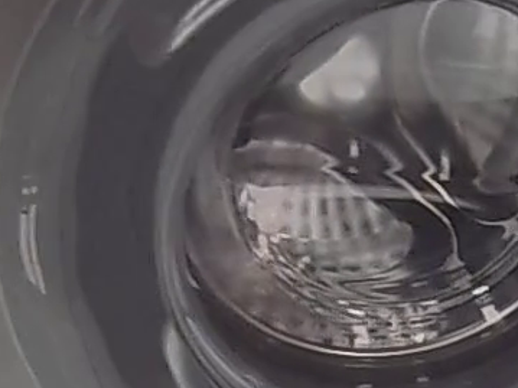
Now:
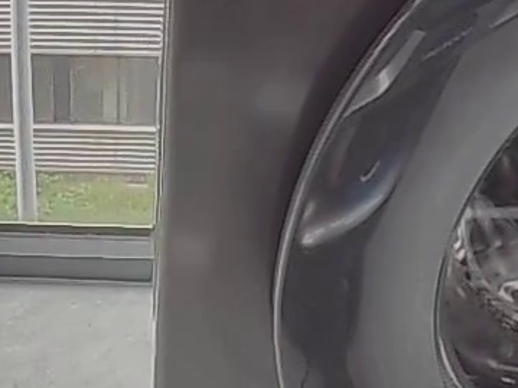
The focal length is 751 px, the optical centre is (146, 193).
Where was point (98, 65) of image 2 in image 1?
hidden
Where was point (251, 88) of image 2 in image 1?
out of view
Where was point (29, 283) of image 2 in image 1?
out of view
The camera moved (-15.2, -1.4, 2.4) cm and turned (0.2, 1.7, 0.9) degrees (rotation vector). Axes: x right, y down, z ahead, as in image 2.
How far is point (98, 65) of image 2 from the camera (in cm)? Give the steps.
In image 1: hidden, so can't triangulate
Depth ≈ 113.5 cm
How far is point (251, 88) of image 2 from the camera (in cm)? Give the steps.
In image 1: out of view, so can't triangulate
Depth ≈ 35.2 cm
